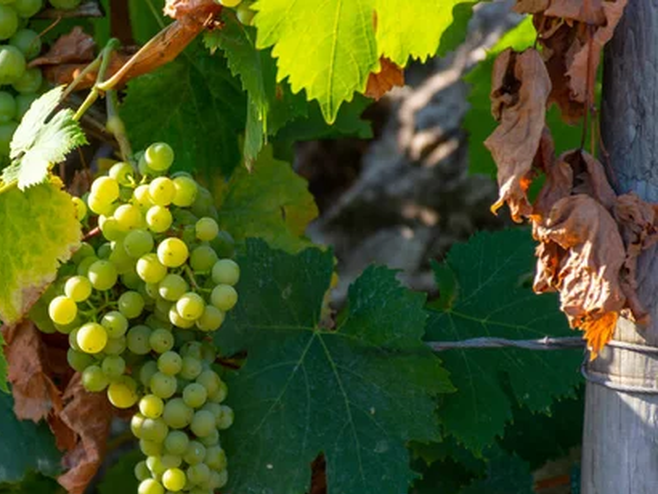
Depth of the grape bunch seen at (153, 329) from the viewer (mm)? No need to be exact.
913 millimeters

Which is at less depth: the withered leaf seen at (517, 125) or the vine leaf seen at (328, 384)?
The withered leaf

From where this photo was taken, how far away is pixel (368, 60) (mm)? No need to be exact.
834 millimeters

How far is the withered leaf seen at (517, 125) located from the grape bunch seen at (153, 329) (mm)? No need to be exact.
210 millimeters

